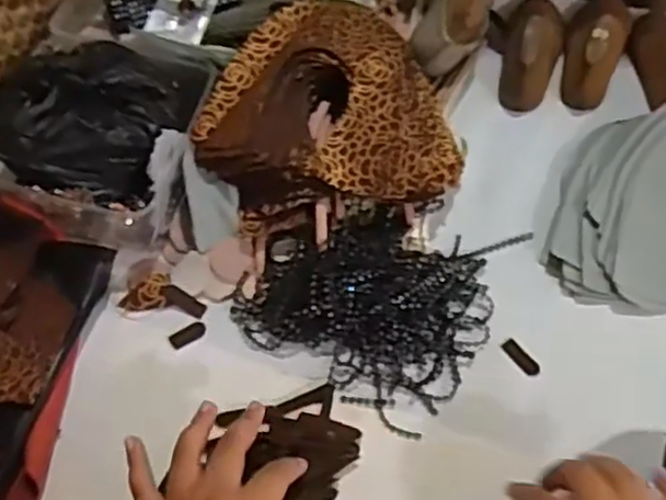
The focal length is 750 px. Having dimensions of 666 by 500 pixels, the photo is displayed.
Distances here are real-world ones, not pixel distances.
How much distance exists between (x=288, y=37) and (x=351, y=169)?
128mm

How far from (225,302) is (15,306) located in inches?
5.90

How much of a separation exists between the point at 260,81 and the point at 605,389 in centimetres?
33.7

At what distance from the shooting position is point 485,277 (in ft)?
1.851

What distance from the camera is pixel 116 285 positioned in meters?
0.570

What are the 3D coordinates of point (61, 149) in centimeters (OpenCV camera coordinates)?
(-19.7, -7.3, 53.5)

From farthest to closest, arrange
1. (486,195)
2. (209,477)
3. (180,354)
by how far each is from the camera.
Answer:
1. (486,195)
2. (180,354)
3. (209,477)

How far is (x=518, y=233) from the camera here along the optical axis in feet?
1.928

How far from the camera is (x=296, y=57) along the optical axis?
1.919 ft

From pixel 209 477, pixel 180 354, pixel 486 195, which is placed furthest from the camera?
pixel 486 195

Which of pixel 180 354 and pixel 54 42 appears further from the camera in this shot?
pixel 54 42

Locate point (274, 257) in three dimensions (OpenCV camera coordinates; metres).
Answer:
(-0.044, 0.005, 0.563)

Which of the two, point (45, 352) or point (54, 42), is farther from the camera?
point (54, 42)

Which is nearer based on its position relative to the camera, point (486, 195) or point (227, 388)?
point (227, 388)

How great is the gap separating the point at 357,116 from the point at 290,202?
82mm

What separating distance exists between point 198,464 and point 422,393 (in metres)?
0.171

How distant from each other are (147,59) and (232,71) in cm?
7.9

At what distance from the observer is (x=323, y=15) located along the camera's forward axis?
23.78 inches

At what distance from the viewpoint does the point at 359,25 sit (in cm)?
60.0

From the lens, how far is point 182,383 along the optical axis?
1.712 feet

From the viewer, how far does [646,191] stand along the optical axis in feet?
1.910

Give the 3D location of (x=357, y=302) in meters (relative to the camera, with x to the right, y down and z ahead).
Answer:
(0.017, 0.036, 0.523)

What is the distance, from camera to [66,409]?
512 mm
